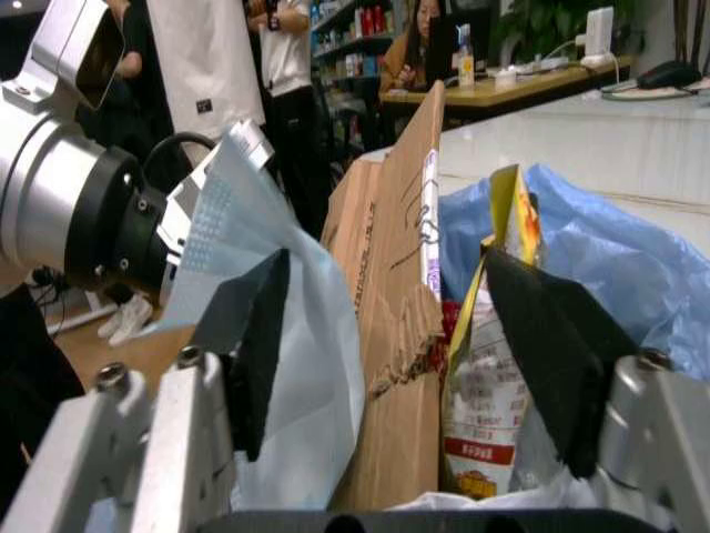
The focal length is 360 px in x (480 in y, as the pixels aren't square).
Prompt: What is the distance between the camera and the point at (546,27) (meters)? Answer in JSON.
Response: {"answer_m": 2.36}

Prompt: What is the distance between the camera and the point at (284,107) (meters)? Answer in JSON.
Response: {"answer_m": 2.03}

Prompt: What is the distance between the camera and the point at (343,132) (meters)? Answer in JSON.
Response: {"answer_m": 3.23}

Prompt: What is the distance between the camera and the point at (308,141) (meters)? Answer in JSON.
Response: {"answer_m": 2.12}

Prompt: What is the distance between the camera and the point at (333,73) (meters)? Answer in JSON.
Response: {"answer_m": 3.84}

